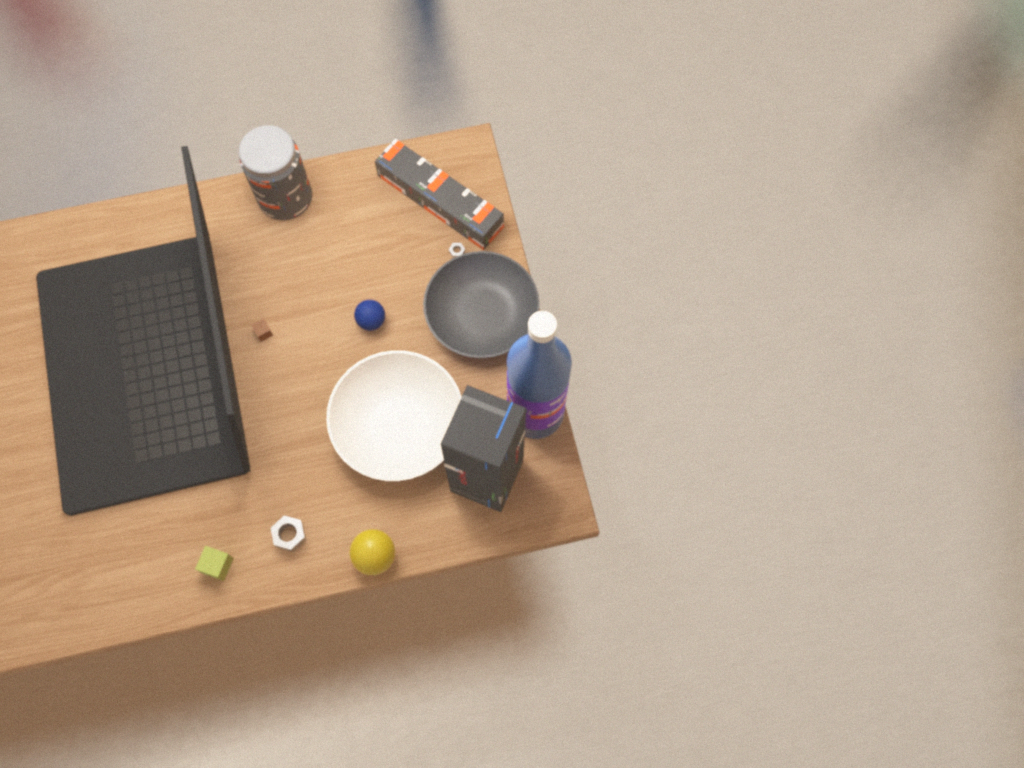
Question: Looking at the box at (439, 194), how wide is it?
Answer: 0.06 meters or so.

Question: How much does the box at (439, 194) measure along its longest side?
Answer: Probably 0.20 meters.

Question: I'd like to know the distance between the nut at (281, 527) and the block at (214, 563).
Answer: Straight line: 0.09 meters.

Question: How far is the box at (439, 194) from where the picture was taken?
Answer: It's about 1.49 meters away.

